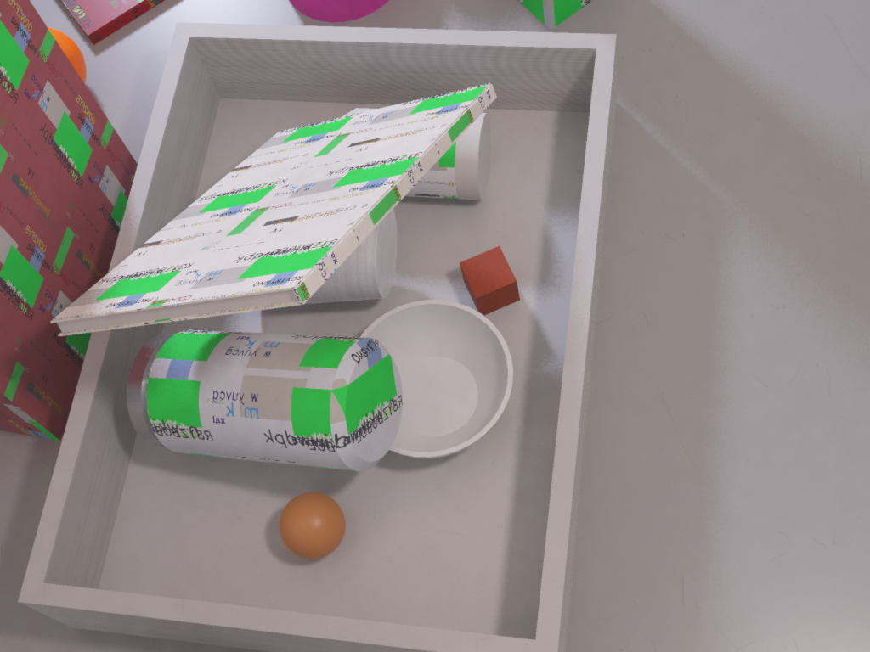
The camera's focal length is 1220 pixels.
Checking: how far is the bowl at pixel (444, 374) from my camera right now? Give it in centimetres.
77.5
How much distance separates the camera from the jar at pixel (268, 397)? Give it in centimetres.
67.4
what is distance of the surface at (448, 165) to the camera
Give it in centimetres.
78.7
